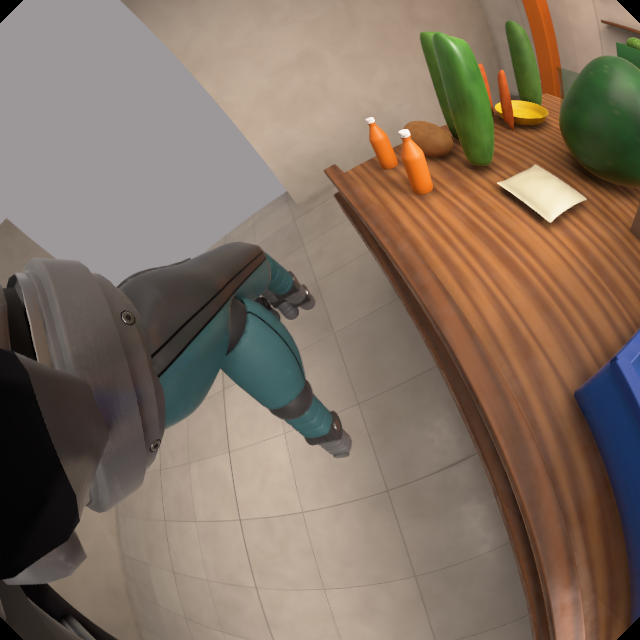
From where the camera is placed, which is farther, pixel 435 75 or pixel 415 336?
pixel 415 336

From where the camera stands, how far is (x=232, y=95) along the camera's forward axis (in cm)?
163.1

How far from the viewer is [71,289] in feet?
0.110

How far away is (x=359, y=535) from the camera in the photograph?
99.5cm

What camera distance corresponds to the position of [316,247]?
7.210 feet

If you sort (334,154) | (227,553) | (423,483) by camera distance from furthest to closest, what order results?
(334,154) > (227,553) > (423,483)

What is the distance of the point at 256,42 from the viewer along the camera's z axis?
1.278m

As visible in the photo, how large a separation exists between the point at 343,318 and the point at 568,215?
4.553ft

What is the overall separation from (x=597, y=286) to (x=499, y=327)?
0.289 meters

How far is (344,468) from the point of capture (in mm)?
1224

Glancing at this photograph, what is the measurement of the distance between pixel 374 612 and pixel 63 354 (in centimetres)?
164.2

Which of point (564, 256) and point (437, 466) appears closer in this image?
point (564, 256)

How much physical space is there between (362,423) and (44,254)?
4.785 meters

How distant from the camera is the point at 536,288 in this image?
438mm

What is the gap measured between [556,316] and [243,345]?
1.966 ft

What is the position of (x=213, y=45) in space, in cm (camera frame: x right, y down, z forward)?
(-89.3, -230.1, 119.6)

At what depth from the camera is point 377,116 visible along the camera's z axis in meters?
2.060

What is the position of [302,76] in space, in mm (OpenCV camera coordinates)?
(-156, -2176, 1632)

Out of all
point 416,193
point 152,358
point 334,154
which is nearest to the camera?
point 152,358

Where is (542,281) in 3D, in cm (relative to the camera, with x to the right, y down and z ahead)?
(49.7, -8.6, 43.5)

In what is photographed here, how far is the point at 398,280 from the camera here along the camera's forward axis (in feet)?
2.355

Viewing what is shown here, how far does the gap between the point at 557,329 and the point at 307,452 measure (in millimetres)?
1348

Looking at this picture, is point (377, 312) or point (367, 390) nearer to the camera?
point (367, 390)
